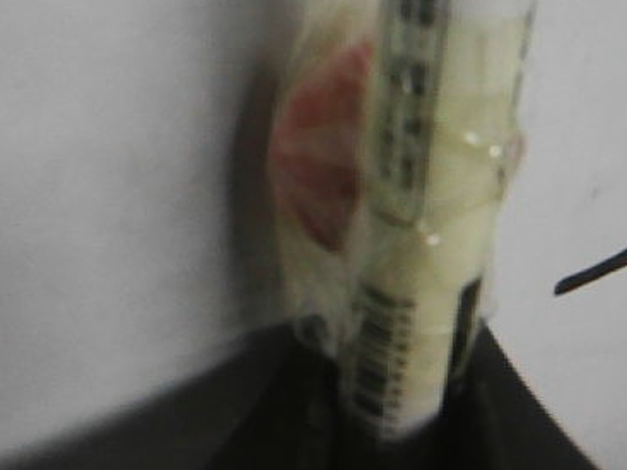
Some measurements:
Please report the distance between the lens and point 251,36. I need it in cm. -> It's roughly 10.3 cm from the lens.
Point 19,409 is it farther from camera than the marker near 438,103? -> yep
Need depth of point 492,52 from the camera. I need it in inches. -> It's roughly 3.0 in from the lens.
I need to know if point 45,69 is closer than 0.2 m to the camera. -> yep
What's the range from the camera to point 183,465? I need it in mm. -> Looks like 129 mm.
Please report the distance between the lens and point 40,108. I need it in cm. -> That's 9.8 cm.
